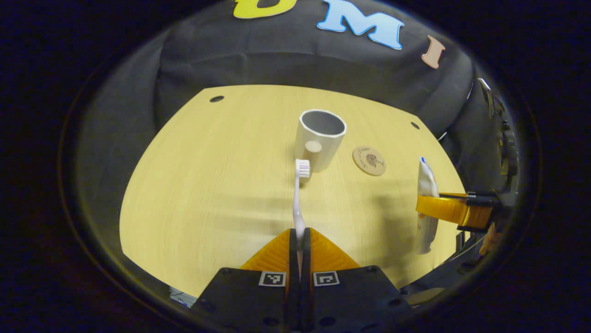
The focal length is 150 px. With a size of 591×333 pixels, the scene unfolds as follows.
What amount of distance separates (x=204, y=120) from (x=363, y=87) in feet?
2.205

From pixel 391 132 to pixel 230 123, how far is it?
0.527 m

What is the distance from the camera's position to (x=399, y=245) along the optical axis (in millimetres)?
203

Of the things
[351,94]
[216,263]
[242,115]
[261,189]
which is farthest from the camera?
[351,94]

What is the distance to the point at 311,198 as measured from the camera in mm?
257

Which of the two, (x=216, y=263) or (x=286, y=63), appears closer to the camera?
(x=216, y=263)

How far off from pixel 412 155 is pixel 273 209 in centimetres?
46.8

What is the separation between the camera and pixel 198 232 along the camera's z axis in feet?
0.607

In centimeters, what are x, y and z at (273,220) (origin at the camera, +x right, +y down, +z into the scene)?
(-3.5, 9.8, 22.2)

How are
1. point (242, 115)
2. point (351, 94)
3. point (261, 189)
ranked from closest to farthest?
1. point (261, 189)
2. point (242, 115)
3. point (351, 94)

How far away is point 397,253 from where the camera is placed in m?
0.192

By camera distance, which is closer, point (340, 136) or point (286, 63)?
point (340, 136)

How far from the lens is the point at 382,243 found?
0.208 m

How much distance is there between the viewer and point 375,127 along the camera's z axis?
17.26 inches

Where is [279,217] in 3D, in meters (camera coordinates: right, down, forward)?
(-0.027, 0.093, 0.226)

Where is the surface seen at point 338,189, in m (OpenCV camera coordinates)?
(0.084, 0.051, 0.275)

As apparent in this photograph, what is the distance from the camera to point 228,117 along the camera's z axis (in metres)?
0.382

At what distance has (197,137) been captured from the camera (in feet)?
1.056

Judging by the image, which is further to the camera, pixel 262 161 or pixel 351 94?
pixel 351 94

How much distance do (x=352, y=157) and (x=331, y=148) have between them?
0.396ft

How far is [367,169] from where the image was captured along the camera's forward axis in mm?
315

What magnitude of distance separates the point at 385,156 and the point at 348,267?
0.373 m

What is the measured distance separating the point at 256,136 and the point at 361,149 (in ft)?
0.874
